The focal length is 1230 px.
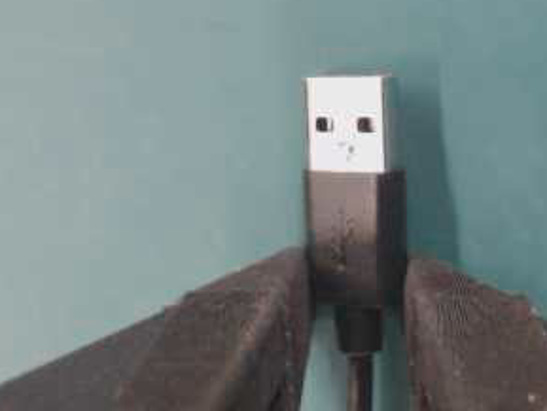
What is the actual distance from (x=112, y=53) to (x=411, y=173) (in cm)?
4.8

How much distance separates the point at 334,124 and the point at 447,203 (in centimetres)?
2.0

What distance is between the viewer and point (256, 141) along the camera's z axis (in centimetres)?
18.3

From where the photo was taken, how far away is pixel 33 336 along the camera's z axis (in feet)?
0.632

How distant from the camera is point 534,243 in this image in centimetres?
17.6

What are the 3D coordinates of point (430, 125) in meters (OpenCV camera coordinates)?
(0.023, -0.011, 0.177)

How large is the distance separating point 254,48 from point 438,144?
0.030 m

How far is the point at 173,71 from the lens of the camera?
0.605 ft

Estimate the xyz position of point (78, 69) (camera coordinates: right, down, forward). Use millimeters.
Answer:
(-29, -20, 187)

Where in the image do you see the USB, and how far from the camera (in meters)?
(349, 163), 0.174 meters

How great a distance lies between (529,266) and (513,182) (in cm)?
1.2

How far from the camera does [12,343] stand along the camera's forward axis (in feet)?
0.635

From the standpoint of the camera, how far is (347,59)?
0.587 feet

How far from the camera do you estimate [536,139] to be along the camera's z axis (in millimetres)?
175

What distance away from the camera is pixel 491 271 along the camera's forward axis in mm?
177
